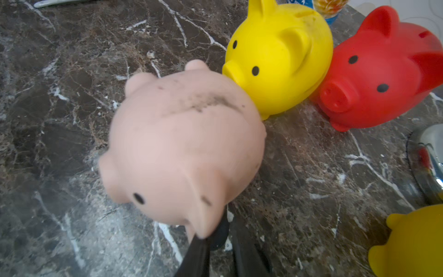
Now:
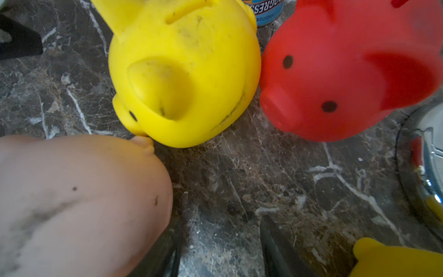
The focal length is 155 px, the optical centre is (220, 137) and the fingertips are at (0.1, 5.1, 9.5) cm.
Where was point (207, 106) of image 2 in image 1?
[308, 72]
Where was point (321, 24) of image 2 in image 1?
[378, 39]
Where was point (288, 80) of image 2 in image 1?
[352, 71]
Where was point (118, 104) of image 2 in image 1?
[232, 66]
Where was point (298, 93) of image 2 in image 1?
[359, 79]
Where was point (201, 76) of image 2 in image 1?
[313, 50]
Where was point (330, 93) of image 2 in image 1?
[384, 79]
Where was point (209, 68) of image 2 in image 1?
[317, 47]
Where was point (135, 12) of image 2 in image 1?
[275, 6]
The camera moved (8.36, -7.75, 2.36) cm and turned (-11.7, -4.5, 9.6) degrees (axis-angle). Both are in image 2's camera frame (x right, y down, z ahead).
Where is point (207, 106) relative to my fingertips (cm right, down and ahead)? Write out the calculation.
In image 1: (308, 72)
Lens distortion: small
With the camera's turn undone = (308, 72) rotated by (11.7, 4.5, -9.6) degrees = (321, 8)
Shift in x = 321 - 207 = 114 px
Pixels from centre = 321 - 220 = 101 px
Depth = (focal length * move right - pixels from centre * move ahead) / shift = (155 * 8.36 - 101 * 2.36) / 114 = (1295.8 - 238.36) / 114 = 1057.44 / 114 = 9.3 cm
Right of the camera ≈ -0.8 cm
Down from the camera ≈ -1.7 cm
From the fingertips = (right, down, depth) - fingertips = (-0.8, -1.7, 9.3) - (0.1, 5.1, 9.5) = (-0.9, -6.8, -0.2) cm
Between the fingers? no
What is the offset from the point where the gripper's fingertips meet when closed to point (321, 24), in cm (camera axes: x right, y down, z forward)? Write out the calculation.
In image 1: (378, 39)
Lens distortion: small
With the camera's turn undone = (378, 39) rotated by (11.7, 4.5, -9.6) degrees = (415, -64)
Shift in x = 415 - 321 = 94 px
Pixels from centre = 415 - 220 = 195 px
Depth = (focal length * move right - pixels from centre * move ahead) / shift = (155 * 8.36 - 195 * 2.36) / 94 = (1295.8 - 460.2) / 94 = 835.6 / 94 = 8.9 cm
Right of the camera ≈ 5.8 cm
Down from the camera ≈ -6.1 cm
From the fingertips = (right, down, depth) - fingertips = (5.8, -6.1, 8.9) - (0.1, 5.1, 9.5) = (5.7, -11.2, -0.6) cm
Between the fingers? no
